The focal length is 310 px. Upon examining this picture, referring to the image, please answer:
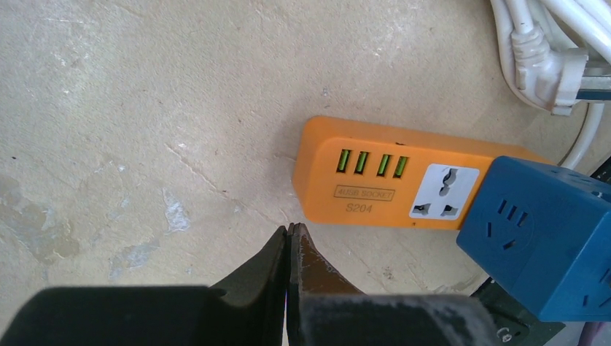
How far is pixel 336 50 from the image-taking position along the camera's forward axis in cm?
15.8

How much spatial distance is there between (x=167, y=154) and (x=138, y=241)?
0.192 ft

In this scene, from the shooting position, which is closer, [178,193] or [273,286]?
[273,286]

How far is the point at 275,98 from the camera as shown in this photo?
0.533 ft

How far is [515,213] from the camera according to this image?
0.151m

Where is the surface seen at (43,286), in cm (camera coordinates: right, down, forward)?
(-15.4, 6.6, 18.3)

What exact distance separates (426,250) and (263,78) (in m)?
0.172

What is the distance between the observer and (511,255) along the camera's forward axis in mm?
151

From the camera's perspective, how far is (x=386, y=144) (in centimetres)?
15.2

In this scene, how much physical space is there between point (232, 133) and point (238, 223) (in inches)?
2.24

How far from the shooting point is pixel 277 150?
175mm

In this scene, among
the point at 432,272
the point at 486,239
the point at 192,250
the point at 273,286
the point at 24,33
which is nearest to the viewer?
the point at 273,286

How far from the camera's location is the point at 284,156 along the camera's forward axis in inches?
6.98

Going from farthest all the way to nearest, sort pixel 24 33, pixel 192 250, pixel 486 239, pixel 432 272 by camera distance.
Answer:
1. pixel 432 272
2. pixel 192 250
3. pixel 486 239
4. pixel 24 33

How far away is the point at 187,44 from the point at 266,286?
0.387 feet

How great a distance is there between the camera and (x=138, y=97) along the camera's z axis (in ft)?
0.490

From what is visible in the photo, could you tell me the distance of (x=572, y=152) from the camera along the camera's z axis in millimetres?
216

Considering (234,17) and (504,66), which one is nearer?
(234,17)

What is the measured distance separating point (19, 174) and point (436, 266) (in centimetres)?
27.0

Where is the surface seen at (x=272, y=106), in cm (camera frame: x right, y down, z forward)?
(-1.7, -3.4, 16.4)

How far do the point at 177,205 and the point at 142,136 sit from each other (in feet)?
0.139

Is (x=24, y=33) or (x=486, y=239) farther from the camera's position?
(x=486, y=239)

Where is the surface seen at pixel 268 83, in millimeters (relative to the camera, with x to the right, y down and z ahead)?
(-18, -45, 158)
